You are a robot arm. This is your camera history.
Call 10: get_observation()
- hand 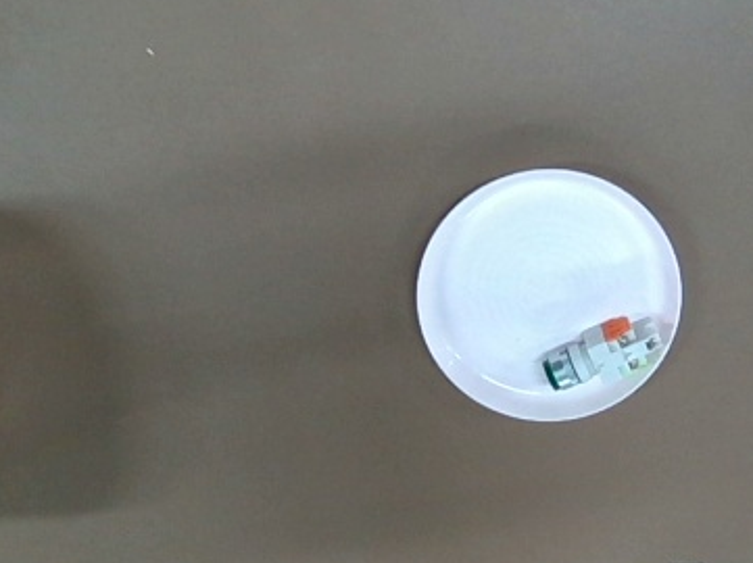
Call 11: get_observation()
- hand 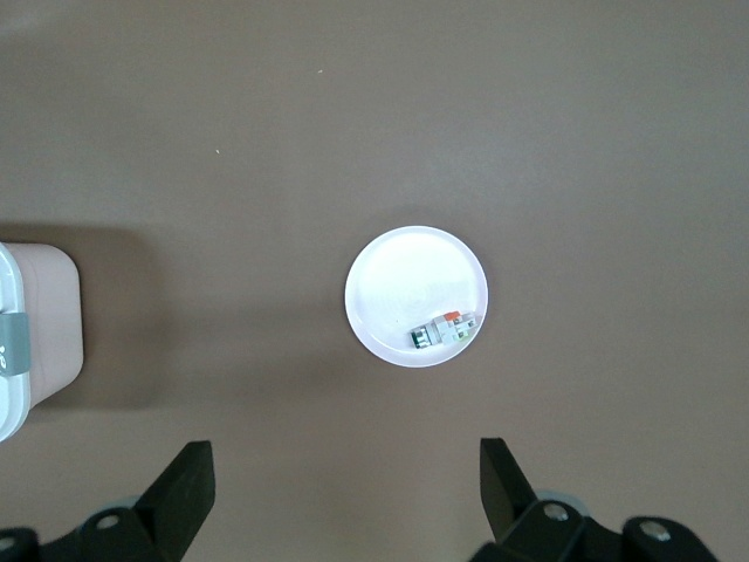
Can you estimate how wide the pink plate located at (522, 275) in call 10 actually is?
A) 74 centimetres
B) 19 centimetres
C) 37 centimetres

B

